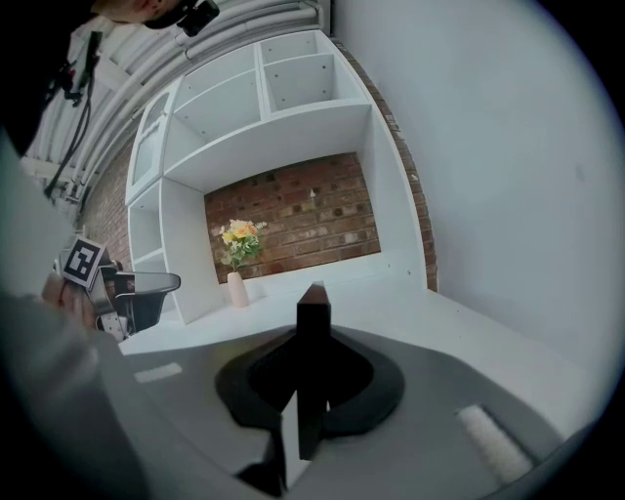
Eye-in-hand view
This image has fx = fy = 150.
- With the point at 254,229 as zero, what's the depth of the point at 313,195? Report lengths in inches.
- 6.7 inches.
- With the point at 292,273 as zero, what's the depth of the point at 215,195? Report lengths in inches.
- 3.7 inches.
- With the point at 205,168 as zero, what's the depth of the point at 203,292? Report lengths in inches.
- 2.6 inches.
- i need the depth for the point at 442,210
Report lengths in inches.
- 19.5 inches.
- Taking depth into account, what's the distance between the point at 292,273 and the point at 203,292? Report lengths in inches.
- 13.7 inches.
